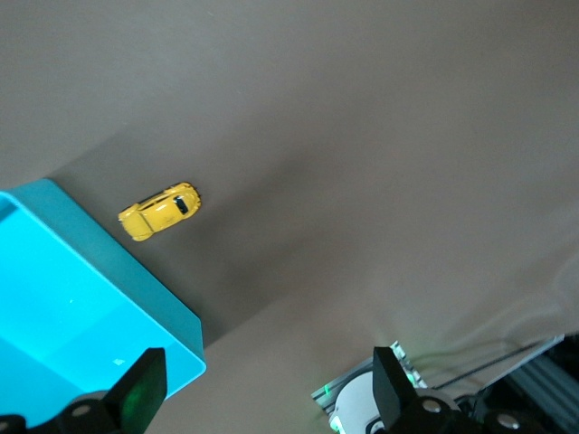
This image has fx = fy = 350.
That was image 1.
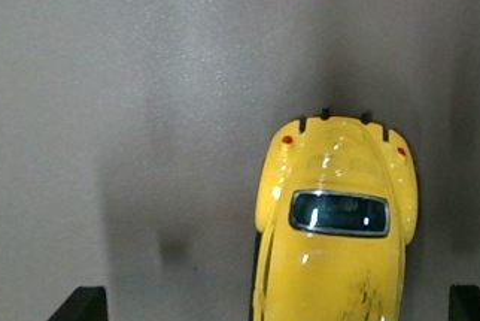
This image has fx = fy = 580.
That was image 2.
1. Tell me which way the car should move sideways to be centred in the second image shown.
left
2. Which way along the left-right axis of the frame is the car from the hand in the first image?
left
